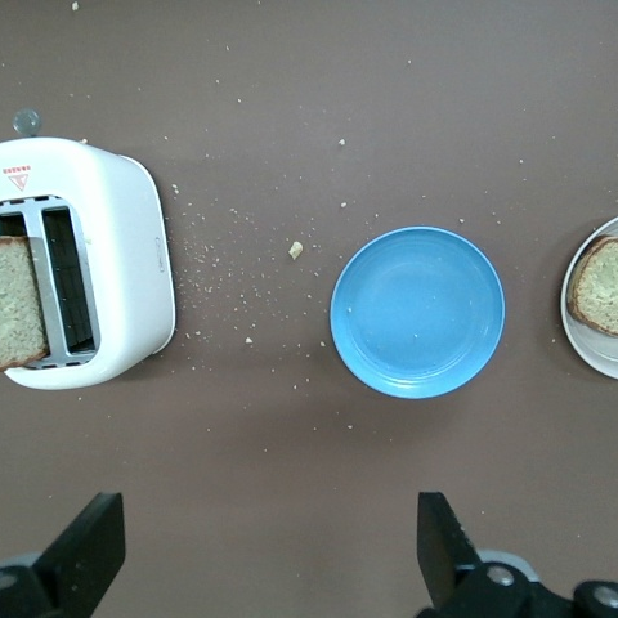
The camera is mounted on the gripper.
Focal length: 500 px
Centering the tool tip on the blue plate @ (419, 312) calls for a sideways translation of 14.3 centimeters to the right.
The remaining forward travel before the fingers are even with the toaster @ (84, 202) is 26.8 centimeters.
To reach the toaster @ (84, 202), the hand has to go left.
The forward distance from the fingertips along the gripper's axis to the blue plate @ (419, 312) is 42.1 centimeters.
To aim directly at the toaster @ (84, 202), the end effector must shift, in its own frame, up.
